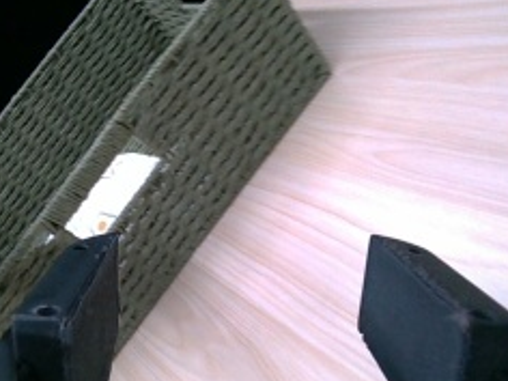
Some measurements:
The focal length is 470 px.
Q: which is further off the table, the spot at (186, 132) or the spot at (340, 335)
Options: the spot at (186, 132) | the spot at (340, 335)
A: the spot at (186, 132)
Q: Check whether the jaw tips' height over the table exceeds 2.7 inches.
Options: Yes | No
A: Yes
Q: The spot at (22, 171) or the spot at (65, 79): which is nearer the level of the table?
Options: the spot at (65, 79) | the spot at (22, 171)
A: the spot at (22, 171)
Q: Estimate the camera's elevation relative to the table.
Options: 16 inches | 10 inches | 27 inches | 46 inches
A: 10 inches
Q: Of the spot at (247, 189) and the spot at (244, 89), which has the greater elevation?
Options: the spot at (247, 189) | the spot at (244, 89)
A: the spot at (244, 89)
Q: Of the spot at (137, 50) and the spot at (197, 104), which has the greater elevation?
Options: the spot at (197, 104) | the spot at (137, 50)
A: the spot at (197, 104)
